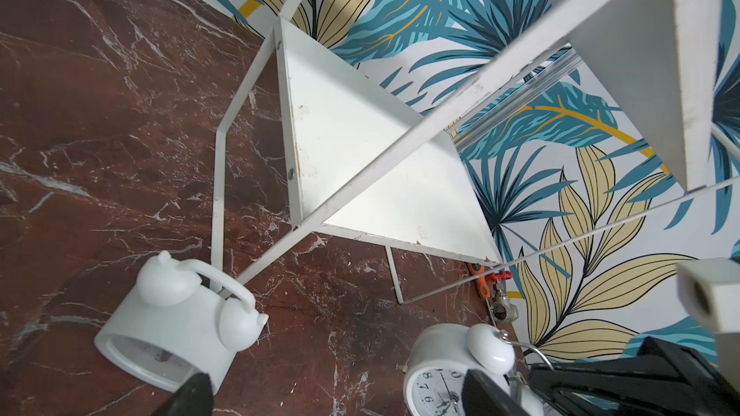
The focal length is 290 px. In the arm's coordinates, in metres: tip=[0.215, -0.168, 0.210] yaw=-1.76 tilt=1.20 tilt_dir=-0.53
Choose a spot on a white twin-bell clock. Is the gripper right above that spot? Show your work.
White twin-bell clock: at (442, 382)
Spot straight below the gripper: (167, 412)
Error right in the image ~ 0.175 m
Error up in the image ~ 0.019 m
Image right, in the arm's axes = (cos(yaw), sin(yaw)) = (cos(-1.76), sin(-1.76)) = (-0.188, -0.982)
Image up, in the arm's axes = (-sin(yaw), cos(yaw)) = (0.982, -0.188)
Move = error right * image right + error up * image up = 0.175 * (-0.188, -0.982) + 0.019 * (0.982, -0.188) = (-0.014, -0.175) m
Goal = tip + move = (0.215, -0.168) + (-0.014, -0.175) = (0.201, -0.343) m
Length of the move = sqrt((-0.014)**2 + (-0.175)**2) = 0.176 m
Lined up (within 0.02 m)? 0.176 >= 0.02, so no
